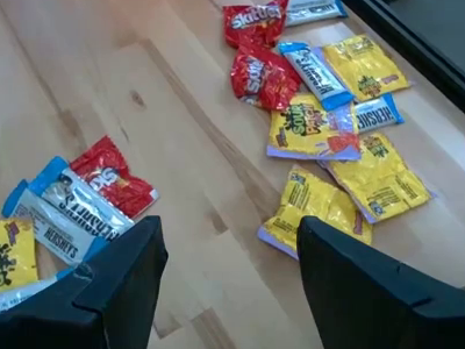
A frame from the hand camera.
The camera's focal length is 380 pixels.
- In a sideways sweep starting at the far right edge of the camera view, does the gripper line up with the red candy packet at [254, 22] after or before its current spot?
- Before.
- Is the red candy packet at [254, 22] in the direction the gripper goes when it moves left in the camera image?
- No.
